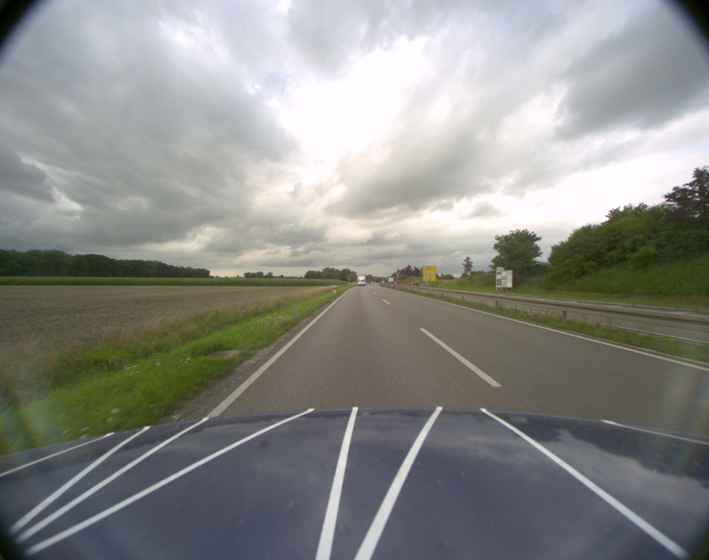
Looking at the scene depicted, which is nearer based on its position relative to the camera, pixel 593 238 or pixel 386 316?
pixel 386 316

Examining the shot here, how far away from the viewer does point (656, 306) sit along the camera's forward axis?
683 inches

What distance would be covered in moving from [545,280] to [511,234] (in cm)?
828

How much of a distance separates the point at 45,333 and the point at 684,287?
116ft

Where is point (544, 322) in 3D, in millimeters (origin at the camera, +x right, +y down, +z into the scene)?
(6250, 1317, 8237)

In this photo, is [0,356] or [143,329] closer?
[0,356]

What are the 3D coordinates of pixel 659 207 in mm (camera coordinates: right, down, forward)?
(29316, -7292, 24072)

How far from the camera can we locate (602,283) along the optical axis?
25402 millimetres

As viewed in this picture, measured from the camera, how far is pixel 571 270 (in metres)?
29.8

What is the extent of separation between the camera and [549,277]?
35229 millimetres

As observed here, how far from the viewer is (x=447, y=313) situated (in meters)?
11.8

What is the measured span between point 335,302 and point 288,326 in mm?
9962

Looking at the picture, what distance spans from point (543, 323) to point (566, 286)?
27322mm

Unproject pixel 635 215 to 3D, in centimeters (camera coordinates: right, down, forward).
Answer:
(3453, -836, 3076)

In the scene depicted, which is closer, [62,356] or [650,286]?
[62,356]

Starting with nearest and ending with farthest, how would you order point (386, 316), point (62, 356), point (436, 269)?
point (62, 356) < point (386, 316) < point (436, 269)

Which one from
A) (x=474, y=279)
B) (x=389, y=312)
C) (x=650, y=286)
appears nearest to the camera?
(x=389, y=312)

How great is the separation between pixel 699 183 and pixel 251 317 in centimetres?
3775

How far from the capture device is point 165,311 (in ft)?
37.3

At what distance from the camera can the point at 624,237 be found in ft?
87.4

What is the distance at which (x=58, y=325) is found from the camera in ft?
25.8

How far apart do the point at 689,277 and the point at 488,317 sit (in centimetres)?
2292

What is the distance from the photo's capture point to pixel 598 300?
22.1 metres
